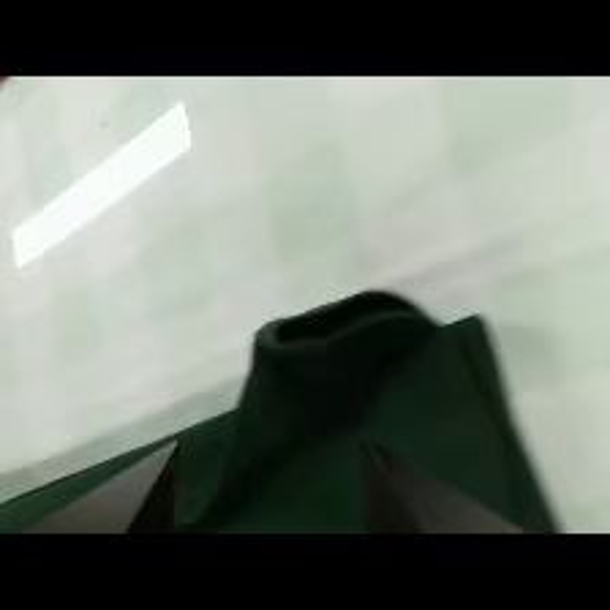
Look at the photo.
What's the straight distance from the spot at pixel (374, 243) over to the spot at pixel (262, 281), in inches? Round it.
2 in.
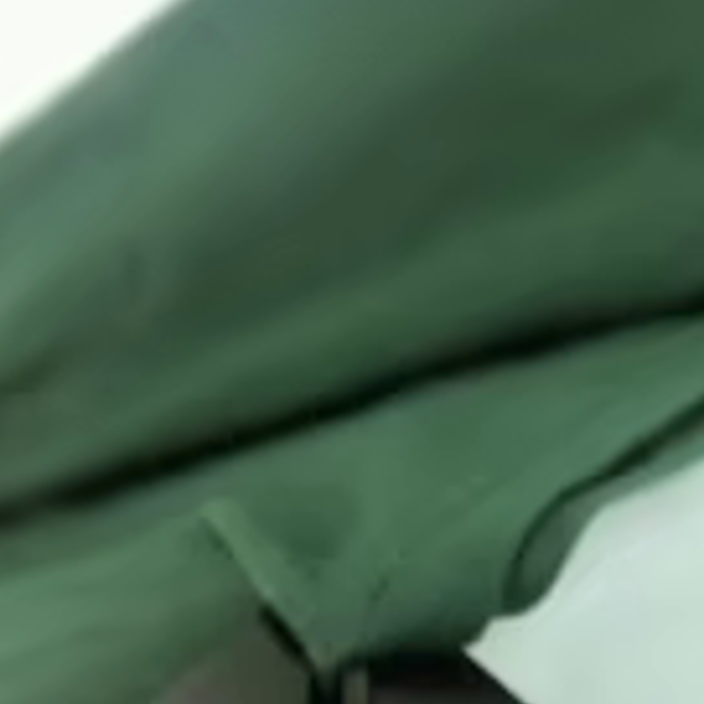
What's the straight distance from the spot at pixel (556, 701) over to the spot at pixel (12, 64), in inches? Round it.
12 in.
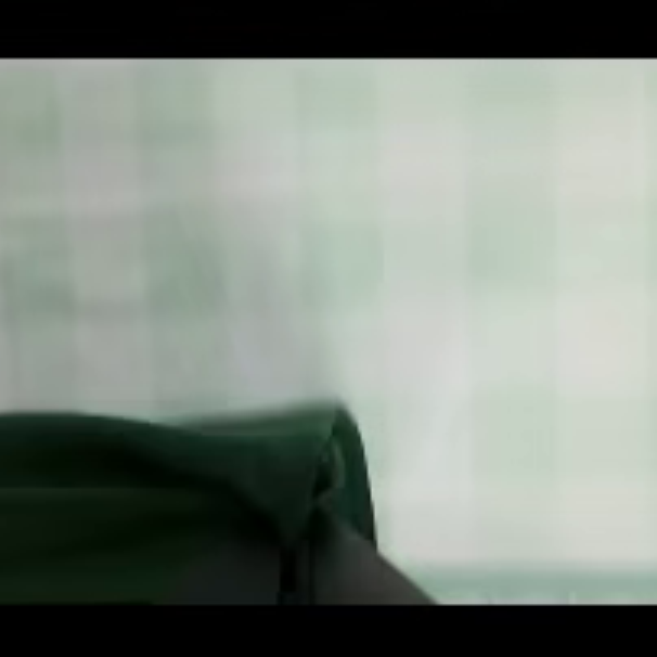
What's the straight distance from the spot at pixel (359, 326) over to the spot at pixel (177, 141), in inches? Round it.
5 in.
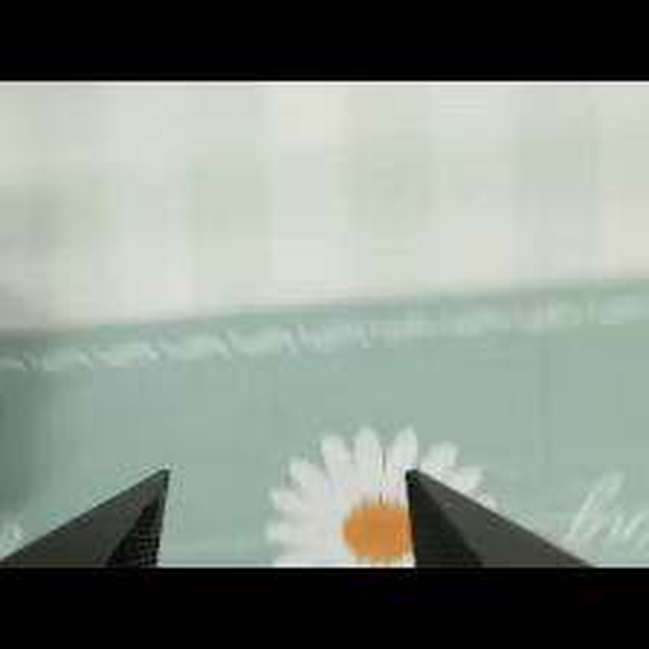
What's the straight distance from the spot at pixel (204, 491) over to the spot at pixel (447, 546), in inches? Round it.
9 in.
